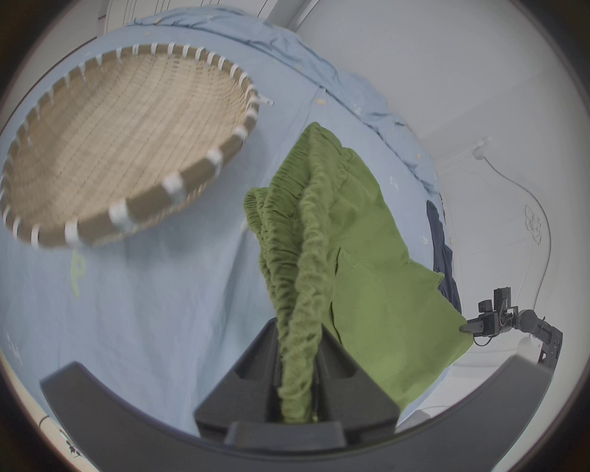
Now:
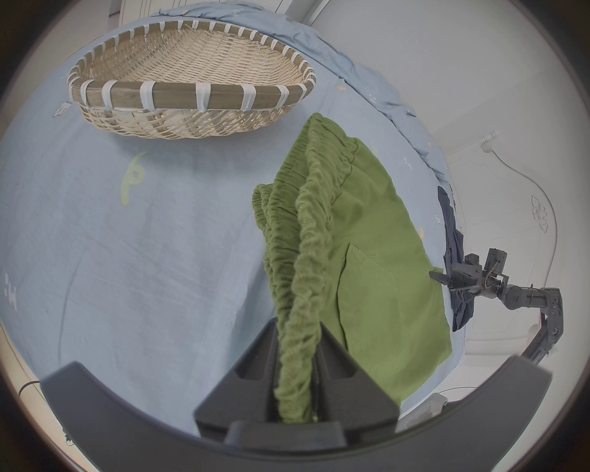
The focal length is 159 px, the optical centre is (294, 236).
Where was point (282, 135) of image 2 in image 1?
[227, 189]
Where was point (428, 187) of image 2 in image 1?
[417, 202]
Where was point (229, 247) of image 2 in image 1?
[172, 339]
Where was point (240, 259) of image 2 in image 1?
[184, 350]
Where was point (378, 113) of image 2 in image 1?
[363, 125]
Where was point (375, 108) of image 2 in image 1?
[359, 119]
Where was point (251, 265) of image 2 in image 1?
[195, 355]
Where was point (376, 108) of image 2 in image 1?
[361, 120]
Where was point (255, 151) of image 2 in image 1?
[191, 220]
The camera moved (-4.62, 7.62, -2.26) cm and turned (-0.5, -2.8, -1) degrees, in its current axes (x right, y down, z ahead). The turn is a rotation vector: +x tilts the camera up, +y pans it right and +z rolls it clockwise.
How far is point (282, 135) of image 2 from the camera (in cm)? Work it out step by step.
In image 1: (227, 189)
Lens distortion: too large to triangulate
Depth ≈ 18.3 cm
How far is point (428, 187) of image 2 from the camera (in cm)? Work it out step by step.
In image 1: (417, 202)
Lens distortion: too large to triangulate
Depth ≈ 47.9 cm
